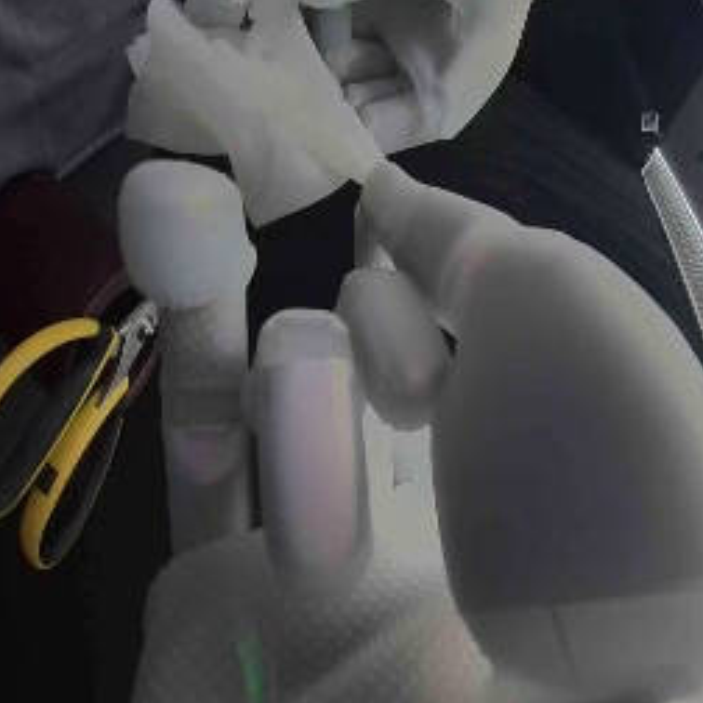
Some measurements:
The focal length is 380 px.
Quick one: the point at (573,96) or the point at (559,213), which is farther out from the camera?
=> The point at (573,96).
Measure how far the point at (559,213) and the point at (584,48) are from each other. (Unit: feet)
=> Approximately 3.8 feet.
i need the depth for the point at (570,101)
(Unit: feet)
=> Approximately 5.7 feet.
